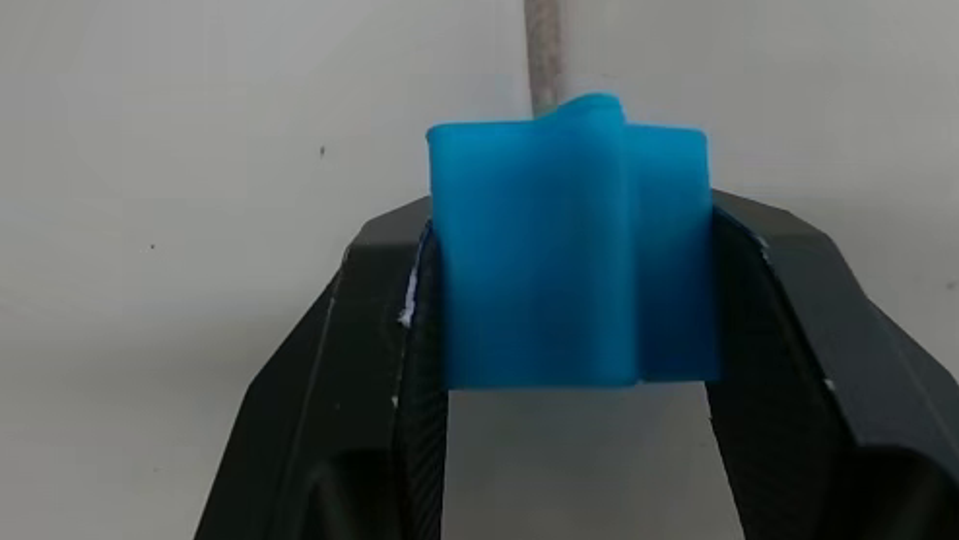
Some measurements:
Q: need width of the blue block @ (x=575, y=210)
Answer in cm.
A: 2.9
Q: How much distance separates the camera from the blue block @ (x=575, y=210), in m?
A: 0.079
